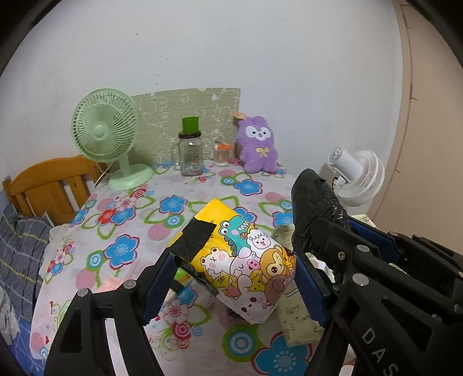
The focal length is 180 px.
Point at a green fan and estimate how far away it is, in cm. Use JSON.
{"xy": [107, 136], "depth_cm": 35.1}
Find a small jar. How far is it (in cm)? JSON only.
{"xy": [221, 155], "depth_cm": 60.7}
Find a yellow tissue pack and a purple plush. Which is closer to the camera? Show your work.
Yellow tissue pack: pixel (243, 260), depth ≈ 9.7 cm
Purple plush: pixel (257, 145), depth ≈ 56.8 cm
Depths: 9.7 < 56.8
Closer to the camera: yellow tissue pack
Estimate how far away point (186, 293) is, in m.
0.25
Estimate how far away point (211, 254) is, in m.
0.10
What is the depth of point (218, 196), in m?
0.47
